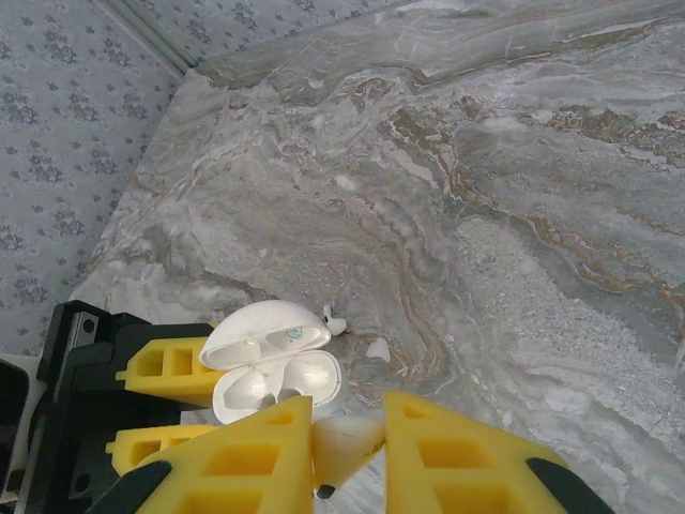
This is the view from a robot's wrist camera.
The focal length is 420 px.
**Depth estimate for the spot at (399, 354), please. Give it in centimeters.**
It's roughly 32.0 cm from the lens.

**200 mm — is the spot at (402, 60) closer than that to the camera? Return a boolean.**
False

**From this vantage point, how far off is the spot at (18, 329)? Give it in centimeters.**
Approximately 60.2 cm.

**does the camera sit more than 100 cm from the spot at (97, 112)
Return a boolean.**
False

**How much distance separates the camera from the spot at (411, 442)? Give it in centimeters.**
Estimated at 6.9 cm.

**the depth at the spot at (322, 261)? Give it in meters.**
0.398 m, roughly.

